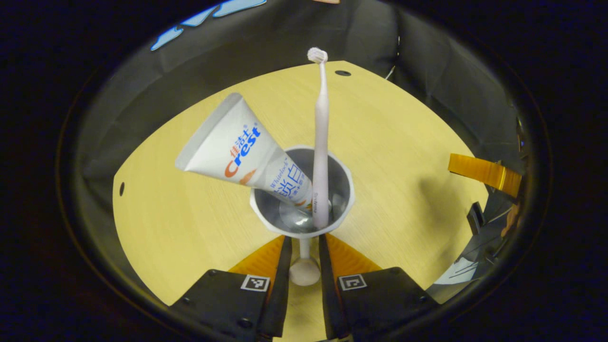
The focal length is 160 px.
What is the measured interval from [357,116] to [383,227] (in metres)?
0.21

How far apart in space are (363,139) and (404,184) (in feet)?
0.32

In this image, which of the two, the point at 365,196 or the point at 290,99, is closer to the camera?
the point at 365,196

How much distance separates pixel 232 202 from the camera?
7.00 inches

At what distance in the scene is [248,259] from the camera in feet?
0.28

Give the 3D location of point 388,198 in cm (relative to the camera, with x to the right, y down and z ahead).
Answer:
(10.8, 3.8, 17.0)

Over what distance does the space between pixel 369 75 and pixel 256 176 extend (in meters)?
0.49

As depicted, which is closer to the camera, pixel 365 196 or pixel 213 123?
pixel 213 123

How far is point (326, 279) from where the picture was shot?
0.07m

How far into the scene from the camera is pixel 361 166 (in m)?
0.19

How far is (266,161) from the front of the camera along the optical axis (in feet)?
0.24

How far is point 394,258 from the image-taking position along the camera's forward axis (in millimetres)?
131

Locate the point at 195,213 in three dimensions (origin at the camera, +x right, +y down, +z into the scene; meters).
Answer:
(-0.155, 0.066, 0.167)

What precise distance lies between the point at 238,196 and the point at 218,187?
0.124 ft

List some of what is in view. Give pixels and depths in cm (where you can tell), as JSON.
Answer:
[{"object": "white toothpaste tube", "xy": [227, 147], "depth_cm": 5.5}, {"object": "pale toothbrush", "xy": [321, 132]}, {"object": "white cup", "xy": [339, 180], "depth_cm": 12.6}]

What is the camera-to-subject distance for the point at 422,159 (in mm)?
194

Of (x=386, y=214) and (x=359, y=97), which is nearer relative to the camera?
(x=386, y=214)

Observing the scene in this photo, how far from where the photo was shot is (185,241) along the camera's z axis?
14.4 centimetres
